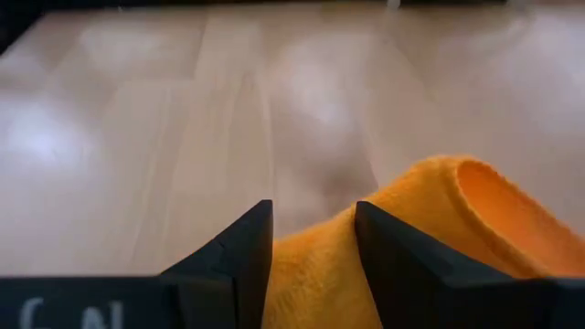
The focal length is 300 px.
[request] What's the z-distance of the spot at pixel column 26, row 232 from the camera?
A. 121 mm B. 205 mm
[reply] A.
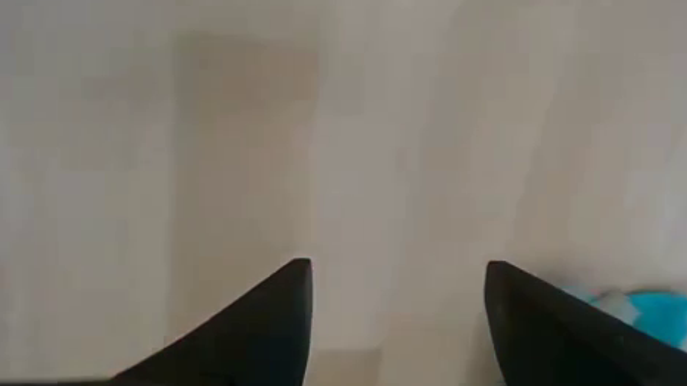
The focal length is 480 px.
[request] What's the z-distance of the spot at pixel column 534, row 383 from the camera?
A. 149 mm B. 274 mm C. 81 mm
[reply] C.
